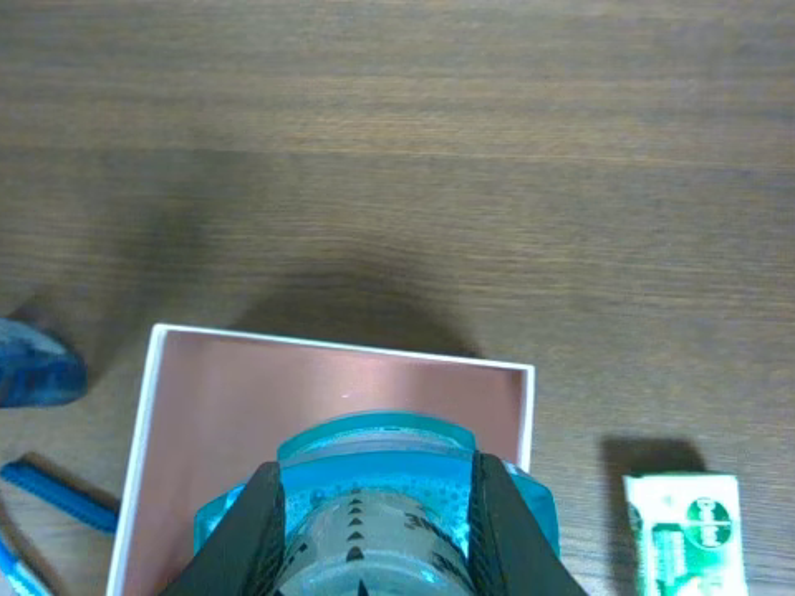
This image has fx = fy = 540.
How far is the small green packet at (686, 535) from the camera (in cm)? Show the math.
Actual size ≈ 5.8 cm
Endpoints: (634, 540), (741, 531)
Size in the image = sqrt((741 - 634)^2 + (540 - 531)^2) = 107 px
Distance from the camera = focal length * actual size / size in the image = 540 * 5.8 / 107 = 29.3 cm
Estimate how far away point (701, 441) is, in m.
0.335
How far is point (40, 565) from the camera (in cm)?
35.5
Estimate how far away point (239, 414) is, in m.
0.361
